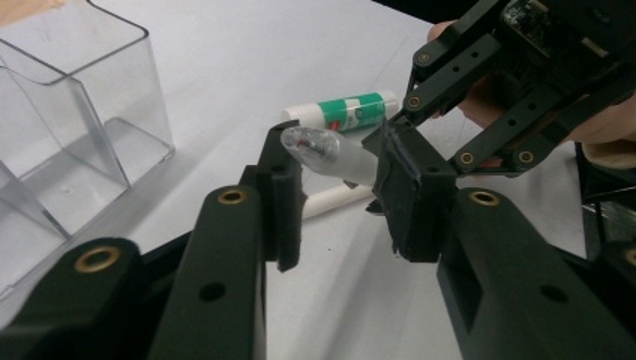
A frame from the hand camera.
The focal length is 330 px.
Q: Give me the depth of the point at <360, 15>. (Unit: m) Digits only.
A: 0.400
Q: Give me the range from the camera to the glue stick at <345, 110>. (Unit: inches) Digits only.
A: 9.7
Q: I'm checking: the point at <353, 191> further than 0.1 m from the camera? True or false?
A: true
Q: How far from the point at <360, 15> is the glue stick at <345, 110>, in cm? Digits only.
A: 21.7
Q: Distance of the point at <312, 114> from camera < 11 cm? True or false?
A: false
